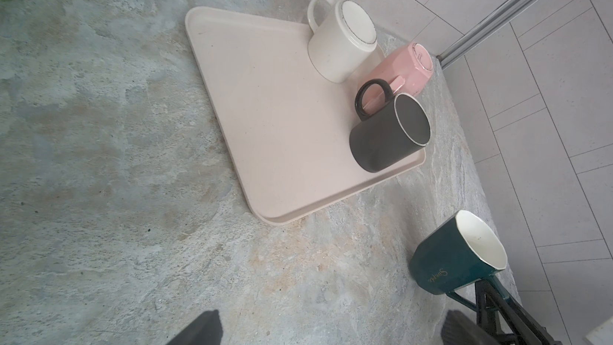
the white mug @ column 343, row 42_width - 10 cm
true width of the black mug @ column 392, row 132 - 11 cm
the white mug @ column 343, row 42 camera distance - 36 cm
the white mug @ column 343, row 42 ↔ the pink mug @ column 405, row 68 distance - 10 cm
